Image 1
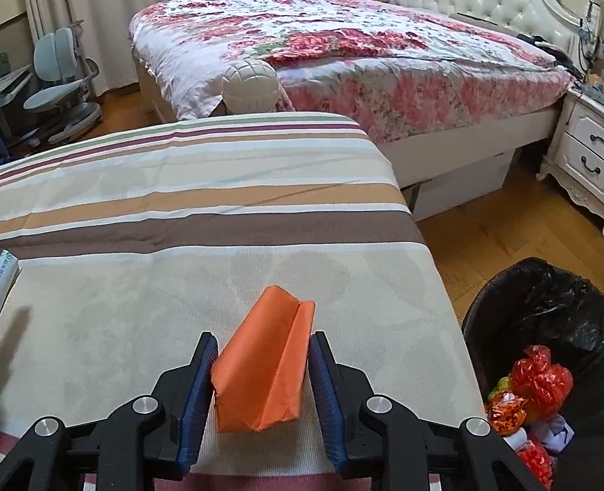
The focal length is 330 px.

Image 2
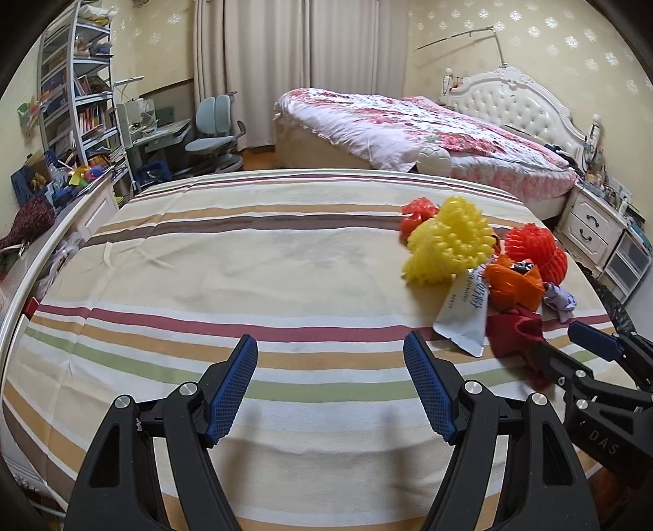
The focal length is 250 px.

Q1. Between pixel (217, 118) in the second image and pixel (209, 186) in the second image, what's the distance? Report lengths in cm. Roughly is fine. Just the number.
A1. 210

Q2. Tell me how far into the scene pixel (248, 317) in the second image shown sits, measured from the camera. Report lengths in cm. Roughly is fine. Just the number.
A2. 17

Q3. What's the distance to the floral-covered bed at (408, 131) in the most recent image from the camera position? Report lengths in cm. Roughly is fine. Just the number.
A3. 67

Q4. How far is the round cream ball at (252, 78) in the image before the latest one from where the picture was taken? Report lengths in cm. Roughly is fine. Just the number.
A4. 45

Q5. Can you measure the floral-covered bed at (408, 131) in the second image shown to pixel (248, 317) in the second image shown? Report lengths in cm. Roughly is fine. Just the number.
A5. 76

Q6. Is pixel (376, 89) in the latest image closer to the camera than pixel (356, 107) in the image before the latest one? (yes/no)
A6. No.

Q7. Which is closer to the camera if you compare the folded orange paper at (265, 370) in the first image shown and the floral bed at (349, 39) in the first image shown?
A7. folded orange paper

